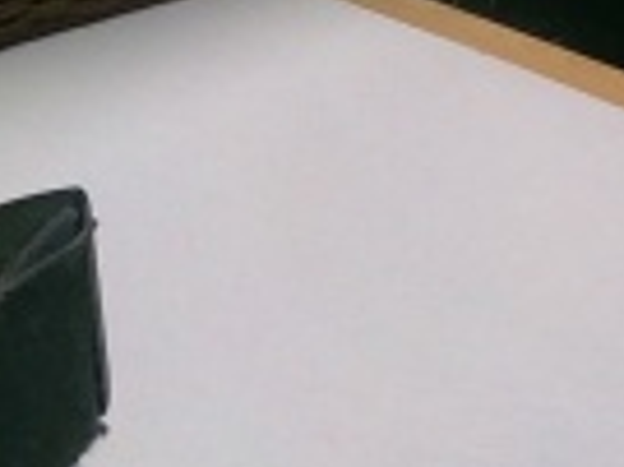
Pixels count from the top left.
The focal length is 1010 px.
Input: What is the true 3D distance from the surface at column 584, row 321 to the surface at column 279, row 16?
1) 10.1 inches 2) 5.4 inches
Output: 1
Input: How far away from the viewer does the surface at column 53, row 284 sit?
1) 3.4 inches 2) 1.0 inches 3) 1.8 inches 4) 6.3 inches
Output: 1
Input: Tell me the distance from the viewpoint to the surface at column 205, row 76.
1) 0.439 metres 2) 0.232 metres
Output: 1
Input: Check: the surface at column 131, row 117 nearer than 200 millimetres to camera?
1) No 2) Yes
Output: 1
